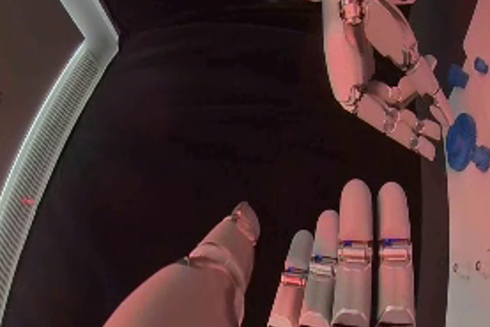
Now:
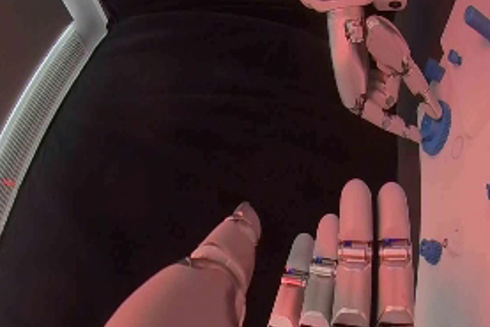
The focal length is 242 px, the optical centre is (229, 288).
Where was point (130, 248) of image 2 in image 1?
[147, 266]
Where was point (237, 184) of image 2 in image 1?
[251, 195]
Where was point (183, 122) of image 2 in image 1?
[196, 136]
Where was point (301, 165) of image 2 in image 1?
[318, 175]
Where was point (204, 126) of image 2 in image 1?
[218, 139]
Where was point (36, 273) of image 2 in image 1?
[54, 290]
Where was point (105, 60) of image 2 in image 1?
[116, 76]
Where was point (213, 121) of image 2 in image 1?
[226, 133]
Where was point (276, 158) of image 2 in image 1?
[293, 168]
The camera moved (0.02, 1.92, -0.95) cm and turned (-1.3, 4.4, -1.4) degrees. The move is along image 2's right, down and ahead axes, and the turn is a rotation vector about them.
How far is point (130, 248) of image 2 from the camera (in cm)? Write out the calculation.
Match in image 1: (147, 266)
Lens distortion: too large to triangulate
Depth: about 63.2 cm
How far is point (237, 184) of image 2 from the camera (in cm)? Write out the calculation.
Match in image 1: (251, 195)
Lens distortion: too large to triangulate
Depth: about 59.7 cm
